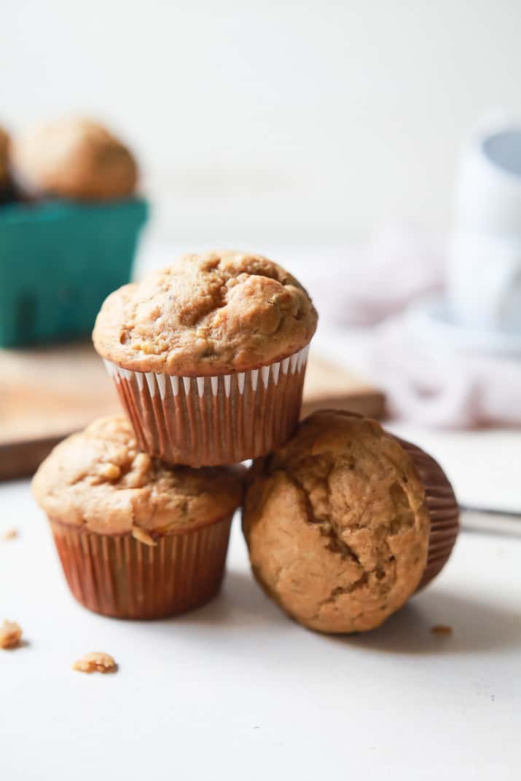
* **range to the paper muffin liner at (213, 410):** 45.8 cm
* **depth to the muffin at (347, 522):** 45.5 cm
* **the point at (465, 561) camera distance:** 52.5 cm
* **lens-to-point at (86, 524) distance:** 46.6 cm
